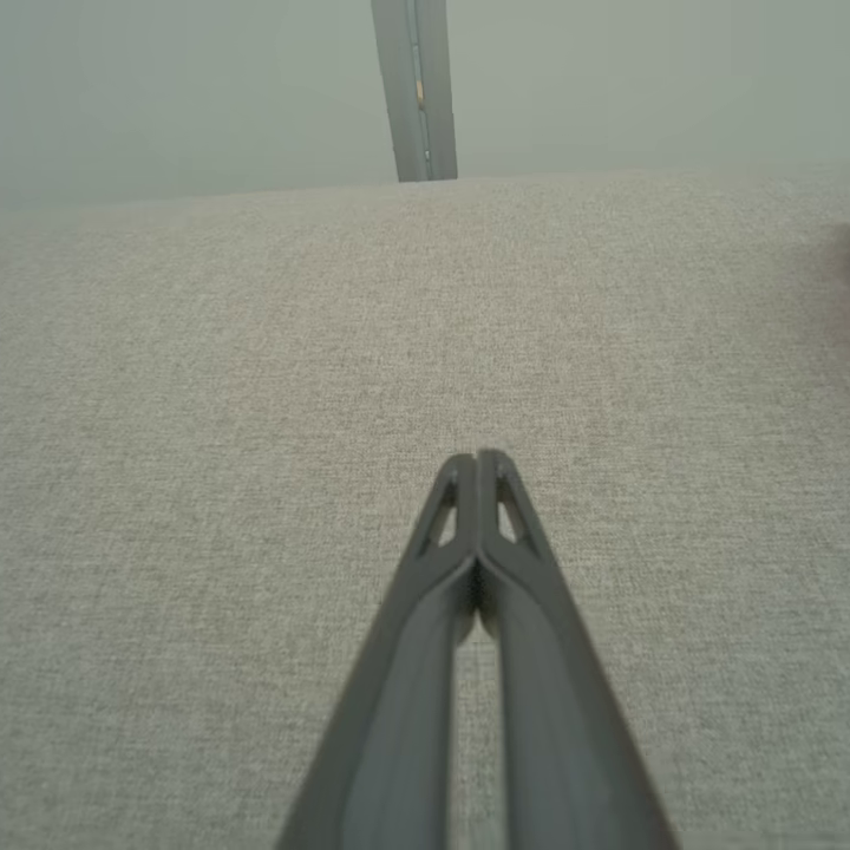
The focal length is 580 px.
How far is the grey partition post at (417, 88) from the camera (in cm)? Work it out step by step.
Physical span ≈ 7.3 cm
Endpoints: (385, 91), (450, 86)
Apparent span = sqrt((450 - 385)^2 + (91 - 86)^2) = 65 px
Distance = focal length * physical span / apparent span = 580 * 7.3 / 65 = 65.1 cm
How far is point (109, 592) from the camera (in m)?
0.175
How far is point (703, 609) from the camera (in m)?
0.159
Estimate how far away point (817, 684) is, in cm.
14.5
